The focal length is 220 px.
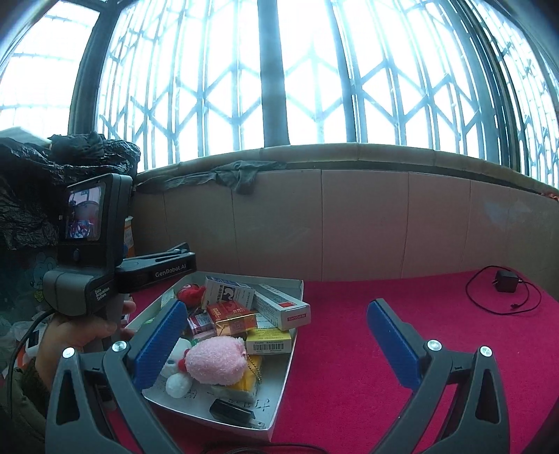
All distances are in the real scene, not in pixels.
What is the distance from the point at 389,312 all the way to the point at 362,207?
378 mm

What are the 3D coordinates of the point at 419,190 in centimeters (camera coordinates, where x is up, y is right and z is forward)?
(10.2, 31.8, 39.7)

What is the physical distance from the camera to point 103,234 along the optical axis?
4.91 inches

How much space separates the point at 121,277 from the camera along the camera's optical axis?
0.136 meters

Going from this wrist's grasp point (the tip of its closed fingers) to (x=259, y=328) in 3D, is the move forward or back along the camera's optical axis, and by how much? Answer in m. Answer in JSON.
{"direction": "forward", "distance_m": 0.146}

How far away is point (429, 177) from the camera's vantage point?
0.383 meters

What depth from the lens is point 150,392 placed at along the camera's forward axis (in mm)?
190

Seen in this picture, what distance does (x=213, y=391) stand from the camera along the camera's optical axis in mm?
200

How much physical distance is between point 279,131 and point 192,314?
48.1 centimetres

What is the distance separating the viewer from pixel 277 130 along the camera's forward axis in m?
0.530

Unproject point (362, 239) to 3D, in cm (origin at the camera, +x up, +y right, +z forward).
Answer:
(-0.6, 18.8, 44.9)

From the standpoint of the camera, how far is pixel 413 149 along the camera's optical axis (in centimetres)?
40.9

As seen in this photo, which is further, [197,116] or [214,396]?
[197,116]

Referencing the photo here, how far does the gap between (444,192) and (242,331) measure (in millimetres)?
507

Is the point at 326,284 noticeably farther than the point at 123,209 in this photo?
Yes

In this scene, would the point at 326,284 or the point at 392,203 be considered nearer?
the point at 392,203

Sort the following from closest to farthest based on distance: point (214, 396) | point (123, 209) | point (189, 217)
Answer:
1. point (123, 209)
2. point (214, 396)
3. point (189, 217)

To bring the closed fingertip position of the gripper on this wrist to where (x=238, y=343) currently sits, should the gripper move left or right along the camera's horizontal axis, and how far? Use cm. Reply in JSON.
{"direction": "left", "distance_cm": 4.4}

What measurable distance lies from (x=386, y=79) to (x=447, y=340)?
2.502ft

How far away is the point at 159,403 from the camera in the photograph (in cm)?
17.7

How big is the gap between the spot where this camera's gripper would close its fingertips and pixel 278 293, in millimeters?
225

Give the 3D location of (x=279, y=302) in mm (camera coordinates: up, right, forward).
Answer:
(-94, 4, 296)

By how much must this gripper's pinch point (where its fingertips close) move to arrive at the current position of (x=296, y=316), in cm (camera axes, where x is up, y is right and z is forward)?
(-6.6, 2.4, 13.5)

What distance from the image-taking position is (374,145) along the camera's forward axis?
16.48 inches

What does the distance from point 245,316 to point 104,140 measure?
561mm

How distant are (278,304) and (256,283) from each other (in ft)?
0.490

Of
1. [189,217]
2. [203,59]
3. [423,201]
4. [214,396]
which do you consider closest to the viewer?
[214,396]
